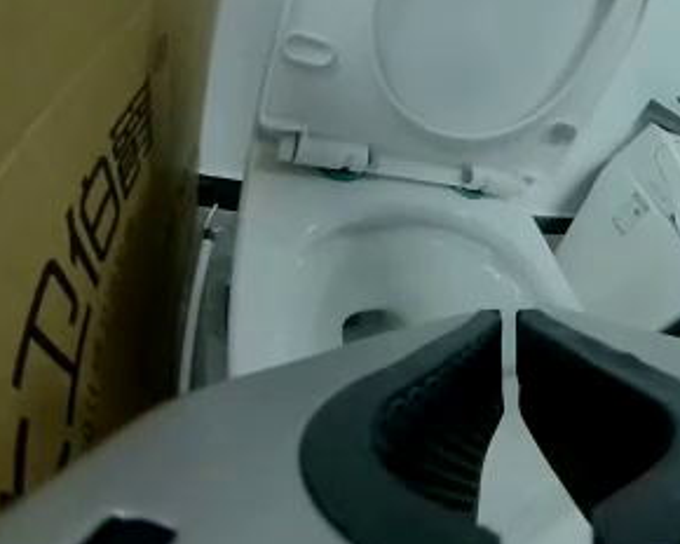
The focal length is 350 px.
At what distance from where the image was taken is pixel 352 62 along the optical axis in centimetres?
27.2

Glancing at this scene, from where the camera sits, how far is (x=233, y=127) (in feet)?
2.06

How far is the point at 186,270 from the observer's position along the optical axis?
2.306ft

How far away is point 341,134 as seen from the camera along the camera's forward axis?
1.102 feet

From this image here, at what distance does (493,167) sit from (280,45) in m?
0.28

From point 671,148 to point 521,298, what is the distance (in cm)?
57.3

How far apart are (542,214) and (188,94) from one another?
0.92 meters

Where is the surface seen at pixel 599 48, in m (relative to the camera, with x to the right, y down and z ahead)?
(0.261, -0.228, 0.250)

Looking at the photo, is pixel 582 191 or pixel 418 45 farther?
pixel 582 191

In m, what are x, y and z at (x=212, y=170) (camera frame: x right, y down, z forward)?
(-0.253, -0.179, 0.710)

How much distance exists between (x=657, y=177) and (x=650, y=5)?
0.40m

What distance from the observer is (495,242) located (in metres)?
0.41

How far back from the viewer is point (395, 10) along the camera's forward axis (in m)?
0.25

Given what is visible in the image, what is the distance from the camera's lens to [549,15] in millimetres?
238

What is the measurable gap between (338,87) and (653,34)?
28.02 inches

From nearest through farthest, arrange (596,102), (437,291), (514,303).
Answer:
(596,102) < (514,303) < (437,291)

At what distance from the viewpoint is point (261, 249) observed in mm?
321

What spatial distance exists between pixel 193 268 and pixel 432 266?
18.05 inches

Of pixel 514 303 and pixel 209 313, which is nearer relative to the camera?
pixel 514 303

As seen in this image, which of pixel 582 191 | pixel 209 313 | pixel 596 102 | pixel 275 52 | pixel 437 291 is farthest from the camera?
pixel 582 191

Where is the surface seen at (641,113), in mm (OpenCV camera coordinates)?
(730, -356, 598)

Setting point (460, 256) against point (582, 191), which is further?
point (582, 191)

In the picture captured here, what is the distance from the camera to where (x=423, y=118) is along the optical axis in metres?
0.33
